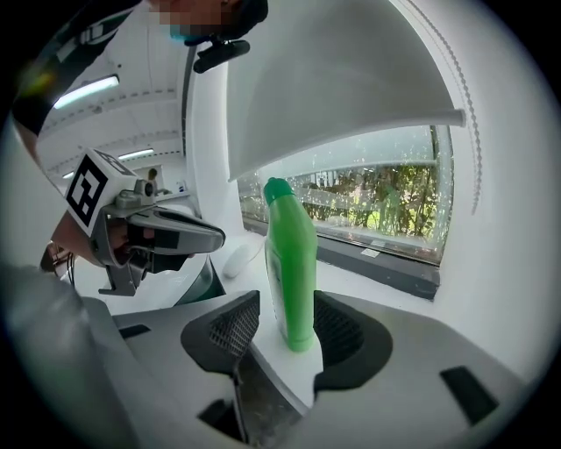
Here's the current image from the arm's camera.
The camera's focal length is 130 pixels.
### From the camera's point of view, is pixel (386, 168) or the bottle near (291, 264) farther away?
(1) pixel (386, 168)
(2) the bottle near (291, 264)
1

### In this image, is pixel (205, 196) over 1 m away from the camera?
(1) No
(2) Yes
1

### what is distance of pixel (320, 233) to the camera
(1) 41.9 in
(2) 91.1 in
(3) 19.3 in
3

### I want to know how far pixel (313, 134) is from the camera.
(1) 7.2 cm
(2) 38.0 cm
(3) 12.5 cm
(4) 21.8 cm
4

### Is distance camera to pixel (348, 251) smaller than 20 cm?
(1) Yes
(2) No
2

